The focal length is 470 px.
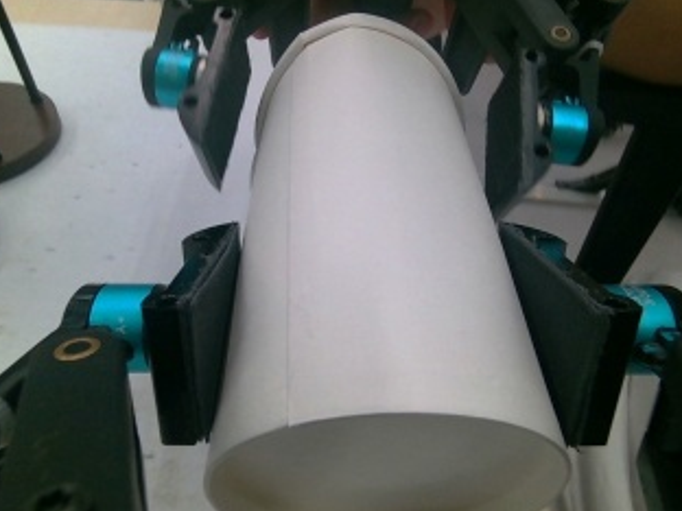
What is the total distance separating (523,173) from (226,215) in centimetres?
19.1

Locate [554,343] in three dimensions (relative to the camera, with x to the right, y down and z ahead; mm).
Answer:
(35, 15, 79)

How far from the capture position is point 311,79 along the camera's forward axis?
111mm

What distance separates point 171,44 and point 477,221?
98 mm

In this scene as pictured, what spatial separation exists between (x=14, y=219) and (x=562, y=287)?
28.5 centimetres

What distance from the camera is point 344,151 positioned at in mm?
88

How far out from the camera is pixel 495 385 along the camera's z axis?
6.3cm

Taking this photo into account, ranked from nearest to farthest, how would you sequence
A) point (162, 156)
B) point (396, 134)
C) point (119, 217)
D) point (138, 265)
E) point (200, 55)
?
point (396, 134) → point (200, 55) → point (138, 265) → point (119, 217) → point (162, 156)

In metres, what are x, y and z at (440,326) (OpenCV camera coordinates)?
(0.013, 0.010, 0.065)

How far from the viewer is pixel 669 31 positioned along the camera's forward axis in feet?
0.924

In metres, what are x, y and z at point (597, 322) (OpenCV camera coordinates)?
(0.037, 0.010, 0.070)

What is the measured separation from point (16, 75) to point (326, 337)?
0.413 metres

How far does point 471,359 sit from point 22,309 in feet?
0.766

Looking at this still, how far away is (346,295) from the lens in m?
0.067

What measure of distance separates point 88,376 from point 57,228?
0.767 ft

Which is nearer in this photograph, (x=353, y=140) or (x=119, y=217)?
(x=353, y=140)

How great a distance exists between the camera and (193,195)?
28.8 cm

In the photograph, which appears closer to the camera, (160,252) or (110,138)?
(160,252)

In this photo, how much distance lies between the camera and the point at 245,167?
311 millimetres

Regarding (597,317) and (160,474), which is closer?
(597,317)

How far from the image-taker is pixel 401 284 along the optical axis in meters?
0.068

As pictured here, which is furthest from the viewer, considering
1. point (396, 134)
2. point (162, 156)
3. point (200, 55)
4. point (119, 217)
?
point (162, 156)

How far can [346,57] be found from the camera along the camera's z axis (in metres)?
0.116
